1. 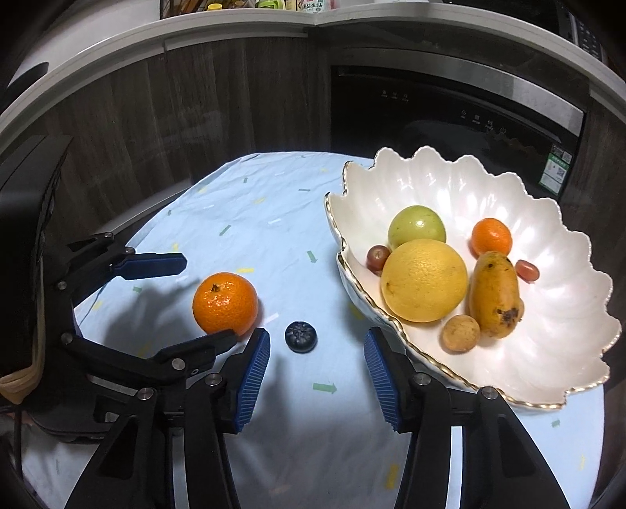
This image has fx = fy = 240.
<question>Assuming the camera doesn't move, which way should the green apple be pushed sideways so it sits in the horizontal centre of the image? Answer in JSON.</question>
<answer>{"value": "left"}</answer>
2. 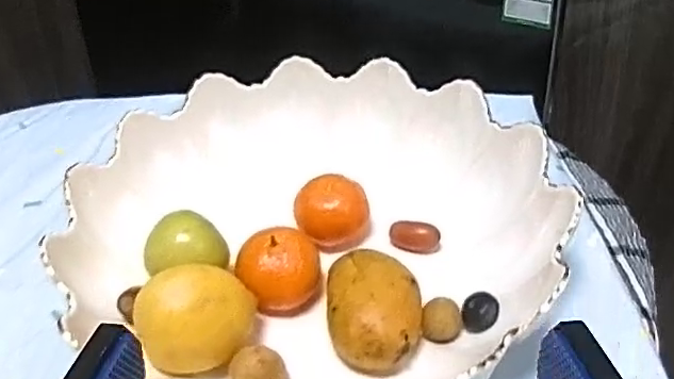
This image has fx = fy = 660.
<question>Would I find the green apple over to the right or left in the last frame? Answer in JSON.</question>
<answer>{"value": "left"}</answer>
